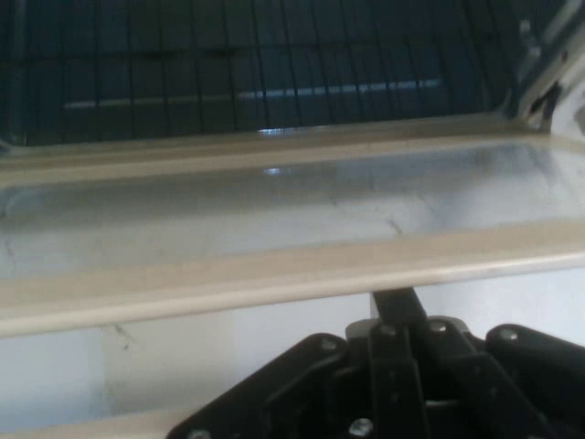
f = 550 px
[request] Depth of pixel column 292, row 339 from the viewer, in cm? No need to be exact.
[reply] ~39 cm
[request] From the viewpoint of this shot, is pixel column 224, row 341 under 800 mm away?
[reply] Yes
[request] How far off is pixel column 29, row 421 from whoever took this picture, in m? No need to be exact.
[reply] ~0.35 m
